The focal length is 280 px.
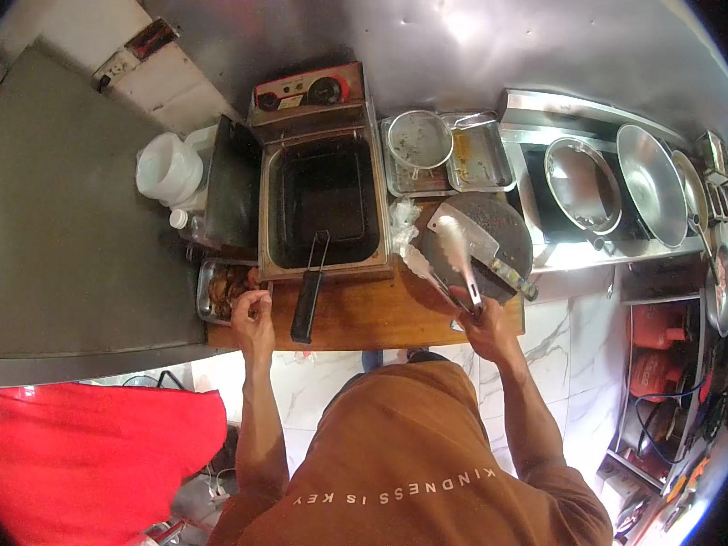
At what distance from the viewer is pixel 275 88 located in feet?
1.644

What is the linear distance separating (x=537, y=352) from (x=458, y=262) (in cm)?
135.0

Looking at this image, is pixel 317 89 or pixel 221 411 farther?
pixel 221 411

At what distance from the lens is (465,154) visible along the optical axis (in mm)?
703

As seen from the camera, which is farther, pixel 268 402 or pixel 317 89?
pixel 317 89

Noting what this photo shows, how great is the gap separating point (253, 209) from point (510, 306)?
2.282ft

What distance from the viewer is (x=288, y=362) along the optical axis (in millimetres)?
1422

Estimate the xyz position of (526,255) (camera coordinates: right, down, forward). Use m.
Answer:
(0.398, -0.041, 0.602)

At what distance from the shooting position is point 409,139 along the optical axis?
70.7 centimetres

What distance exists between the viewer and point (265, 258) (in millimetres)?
578

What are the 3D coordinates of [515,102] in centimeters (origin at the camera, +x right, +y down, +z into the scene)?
(40.7, -44.5, 55.6)

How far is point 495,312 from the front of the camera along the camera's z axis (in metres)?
0.386

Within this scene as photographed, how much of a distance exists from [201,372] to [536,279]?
2118mm

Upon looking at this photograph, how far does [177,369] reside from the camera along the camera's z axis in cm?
148.8

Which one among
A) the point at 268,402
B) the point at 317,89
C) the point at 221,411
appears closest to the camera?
the point at 268,402

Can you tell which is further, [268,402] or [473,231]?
[473,231]

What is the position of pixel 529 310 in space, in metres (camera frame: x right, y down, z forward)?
(0.915, 0.207, 1.337)

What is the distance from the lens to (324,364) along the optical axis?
4.638ft

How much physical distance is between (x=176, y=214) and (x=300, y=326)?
0.353 meters

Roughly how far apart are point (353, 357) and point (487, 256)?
1.056 m

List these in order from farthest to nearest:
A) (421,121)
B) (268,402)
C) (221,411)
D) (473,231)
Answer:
(221,411), (421,121), (473,231), (268,402)

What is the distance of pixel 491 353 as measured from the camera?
1.219ft

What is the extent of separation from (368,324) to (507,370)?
0.392 meters
